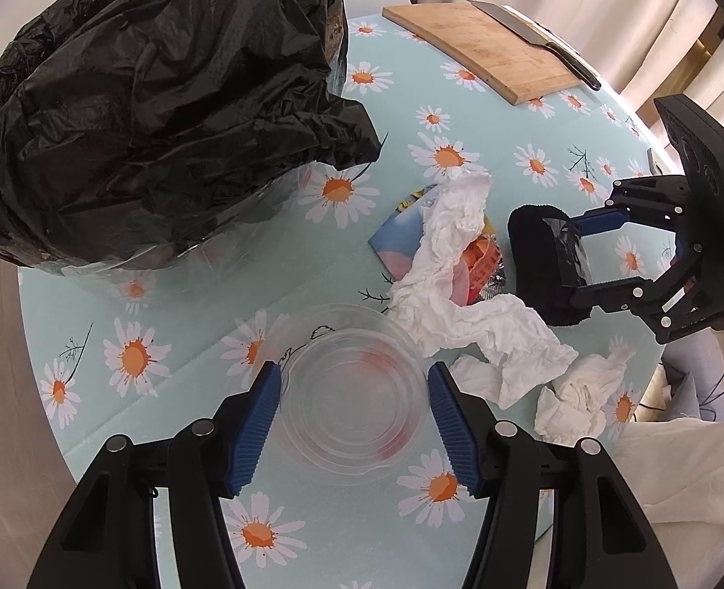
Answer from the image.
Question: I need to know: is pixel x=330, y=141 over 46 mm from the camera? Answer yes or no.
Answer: Yes

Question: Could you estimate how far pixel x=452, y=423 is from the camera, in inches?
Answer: 3.4 in

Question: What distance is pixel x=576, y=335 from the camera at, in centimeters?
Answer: 21.5 cm

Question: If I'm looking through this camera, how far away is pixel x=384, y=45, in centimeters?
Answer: 29.7 cm

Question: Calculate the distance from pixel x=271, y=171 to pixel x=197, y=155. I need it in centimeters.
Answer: 3.5 cm

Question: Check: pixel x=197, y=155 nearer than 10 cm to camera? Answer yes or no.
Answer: Yes

